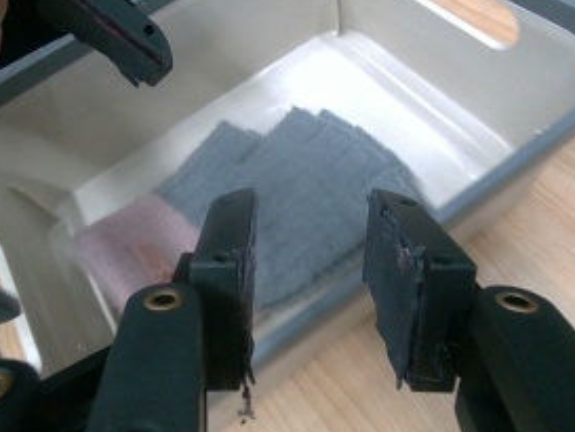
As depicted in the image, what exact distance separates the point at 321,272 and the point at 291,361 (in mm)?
50

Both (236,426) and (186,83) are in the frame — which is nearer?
(236,426)

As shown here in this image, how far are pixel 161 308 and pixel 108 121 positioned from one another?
0.232m

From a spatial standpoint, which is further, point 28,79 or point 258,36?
point 258,36

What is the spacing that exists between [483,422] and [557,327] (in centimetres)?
1.7

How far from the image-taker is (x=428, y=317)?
77mm

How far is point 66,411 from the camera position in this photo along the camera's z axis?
63 mm

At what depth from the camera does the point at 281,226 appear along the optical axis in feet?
0.769

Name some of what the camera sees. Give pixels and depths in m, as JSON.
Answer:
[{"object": "glove", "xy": [316, 167], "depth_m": 0.243}]

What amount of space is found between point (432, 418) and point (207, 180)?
15.7cm

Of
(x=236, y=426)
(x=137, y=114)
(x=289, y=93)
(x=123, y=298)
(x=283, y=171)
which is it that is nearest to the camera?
(x=123, y=298)

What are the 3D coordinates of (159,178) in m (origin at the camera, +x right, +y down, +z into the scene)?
(-0.081, -0.024, 0.285)

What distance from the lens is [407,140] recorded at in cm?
26.9

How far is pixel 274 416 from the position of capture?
0.213m

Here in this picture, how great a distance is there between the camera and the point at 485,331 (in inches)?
2.70

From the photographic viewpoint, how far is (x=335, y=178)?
240 mm

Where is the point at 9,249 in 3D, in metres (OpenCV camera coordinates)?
(-0.143, 0.017, 0.228)

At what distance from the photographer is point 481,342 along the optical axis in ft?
0.229
